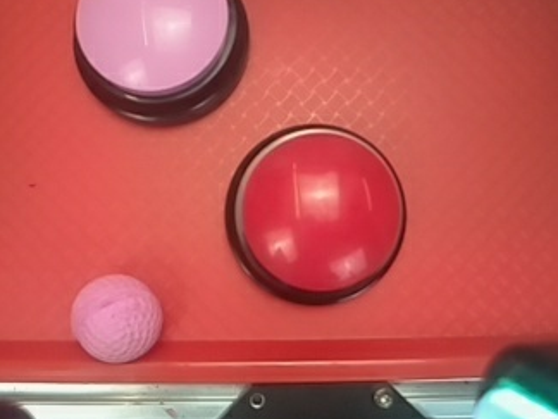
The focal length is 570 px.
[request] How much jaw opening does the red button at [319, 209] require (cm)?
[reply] 7.9
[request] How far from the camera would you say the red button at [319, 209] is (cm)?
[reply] 24.7
